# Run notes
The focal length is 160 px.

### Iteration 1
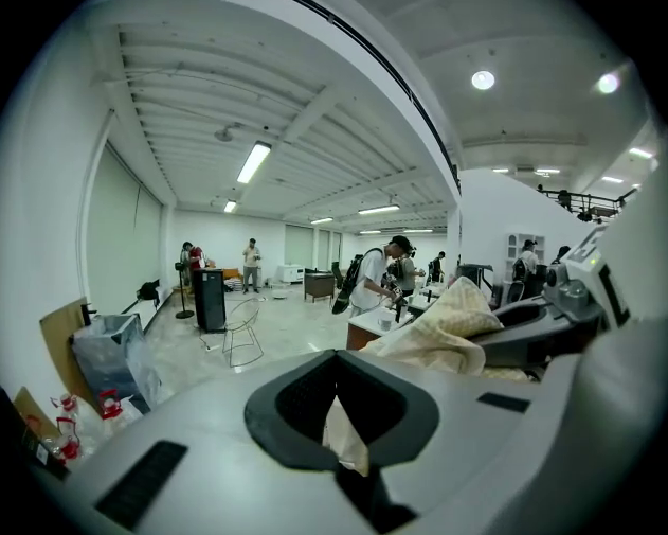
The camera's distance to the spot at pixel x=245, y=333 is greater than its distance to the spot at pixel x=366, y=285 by 0.85 m.
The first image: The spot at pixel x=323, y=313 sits 3.74 m from the camera.

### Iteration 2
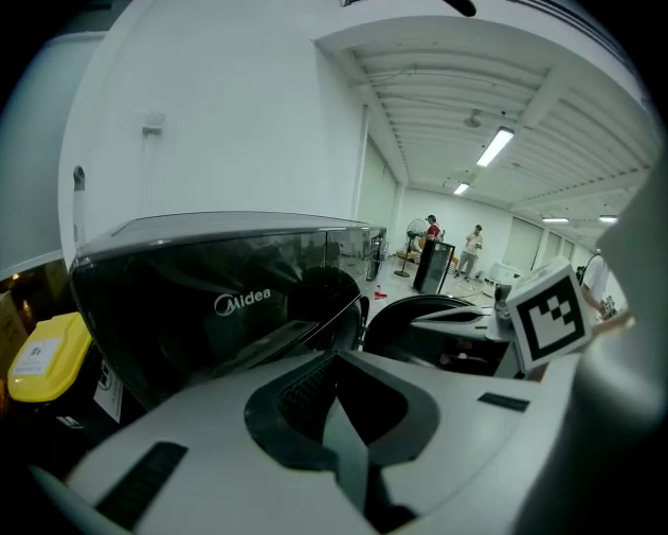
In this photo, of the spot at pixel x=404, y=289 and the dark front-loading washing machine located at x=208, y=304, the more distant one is the spot at pixel x=404, y=289.
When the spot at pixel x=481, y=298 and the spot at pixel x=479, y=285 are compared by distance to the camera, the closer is the spot at pixel x=481, y=298.
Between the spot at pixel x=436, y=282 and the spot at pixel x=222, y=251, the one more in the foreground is the spot at pixel x=222, y=251.
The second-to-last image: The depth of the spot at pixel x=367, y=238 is 6.14 m.
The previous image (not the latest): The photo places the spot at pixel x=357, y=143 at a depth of 1.93 m.
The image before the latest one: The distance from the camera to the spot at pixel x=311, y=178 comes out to 3.13 m.
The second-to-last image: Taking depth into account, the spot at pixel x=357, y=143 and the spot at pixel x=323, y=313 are 3.42 m apart.
